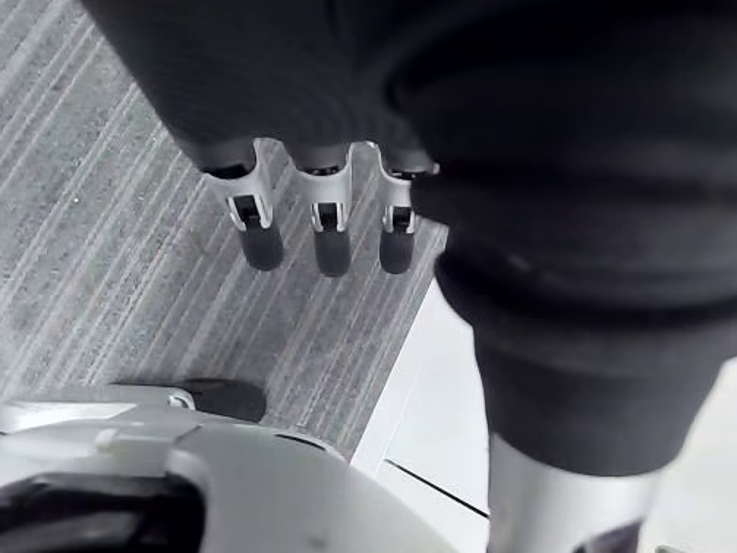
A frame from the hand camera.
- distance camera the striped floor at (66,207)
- 20.7 inches
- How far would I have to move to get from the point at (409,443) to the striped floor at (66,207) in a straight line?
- 18.4 inches
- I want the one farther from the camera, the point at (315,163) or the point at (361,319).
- the point at (361,319)
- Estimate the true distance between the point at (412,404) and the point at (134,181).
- 16.5 inches
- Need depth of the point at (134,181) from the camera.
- 21.3 inches
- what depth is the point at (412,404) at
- 22.3 inches
